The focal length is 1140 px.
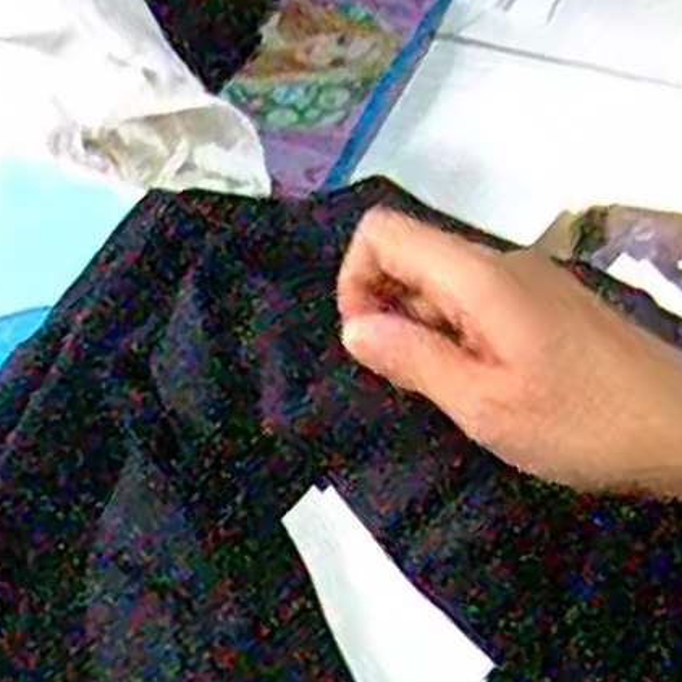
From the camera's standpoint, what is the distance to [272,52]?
96.4 cm

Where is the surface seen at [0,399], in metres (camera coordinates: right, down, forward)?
(-0.128, 0.022, 0.431)

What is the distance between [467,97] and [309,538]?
65.0cm

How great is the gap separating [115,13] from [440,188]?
0.319m

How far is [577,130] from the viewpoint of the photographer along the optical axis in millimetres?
970

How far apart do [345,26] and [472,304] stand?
0.693m

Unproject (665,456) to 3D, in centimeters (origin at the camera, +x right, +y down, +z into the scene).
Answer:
(8.9, 3.2, 31.4)

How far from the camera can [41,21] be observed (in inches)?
32.23

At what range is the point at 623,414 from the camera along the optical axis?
1.036ft

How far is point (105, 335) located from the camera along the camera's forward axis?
440mm

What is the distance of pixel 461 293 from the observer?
1.081ft

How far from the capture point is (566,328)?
321 mm

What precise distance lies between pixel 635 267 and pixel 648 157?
23.8 cm

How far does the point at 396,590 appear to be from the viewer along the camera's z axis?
1.271 ft

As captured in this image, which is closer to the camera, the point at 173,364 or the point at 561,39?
the point at 173,364

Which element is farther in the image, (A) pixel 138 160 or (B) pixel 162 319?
(A) pixel 138 160

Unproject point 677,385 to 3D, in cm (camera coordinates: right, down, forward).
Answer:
(9.5, 1.3, 32.2)

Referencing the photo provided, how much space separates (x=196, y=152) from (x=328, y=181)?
4.36 inches

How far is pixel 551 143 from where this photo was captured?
3.214ft

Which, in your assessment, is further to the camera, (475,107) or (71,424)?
(475,107)

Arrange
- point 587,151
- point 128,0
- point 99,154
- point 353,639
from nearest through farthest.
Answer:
point 353,639 → point 99,154 → point 128,0 → point 587,151

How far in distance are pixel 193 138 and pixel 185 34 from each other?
236 mm

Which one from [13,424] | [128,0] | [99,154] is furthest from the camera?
[128,0]
